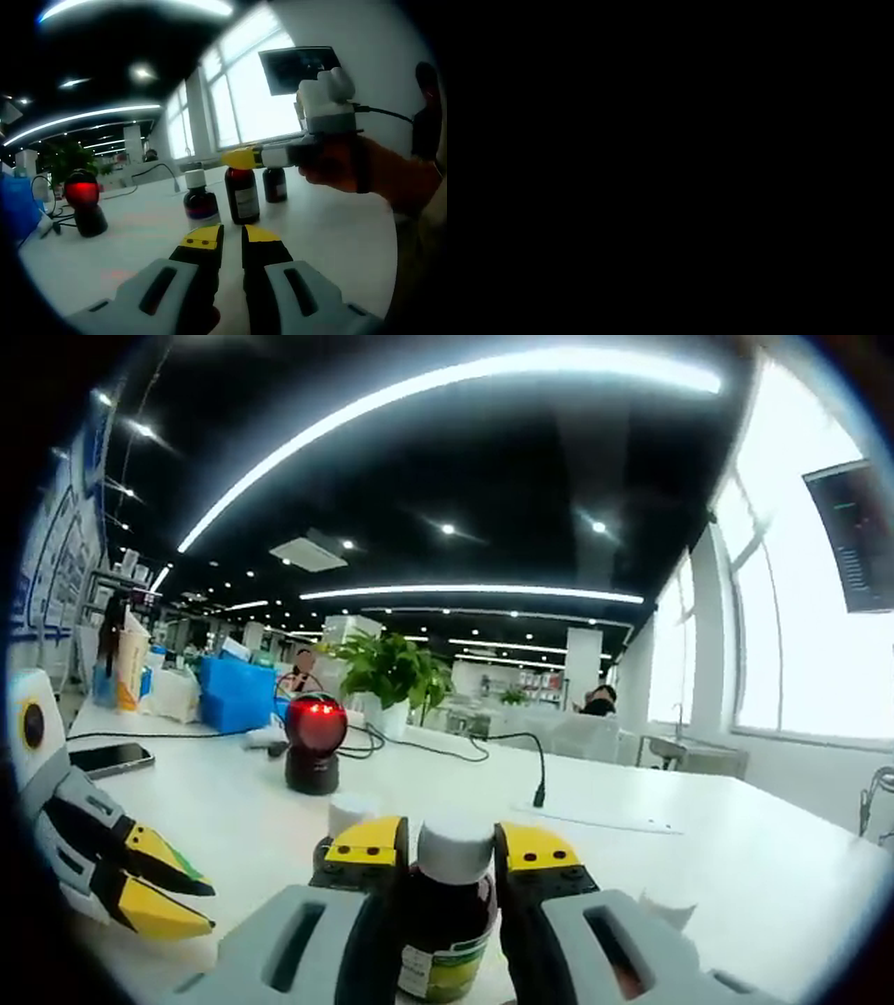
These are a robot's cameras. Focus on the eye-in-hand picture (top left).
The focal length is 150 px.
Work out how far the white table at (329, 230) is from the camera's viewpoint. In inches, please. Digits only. 5.6
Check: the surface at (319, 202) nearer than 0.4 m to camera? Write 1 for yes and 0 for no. 1
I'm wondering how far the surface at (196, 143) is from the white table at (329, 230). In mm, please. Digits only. 2539
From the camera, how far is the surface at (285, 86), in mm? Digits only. 943
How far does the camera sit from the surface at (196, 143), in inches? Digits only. 100.3
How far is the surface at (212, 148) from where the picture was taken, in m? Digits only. 2.283
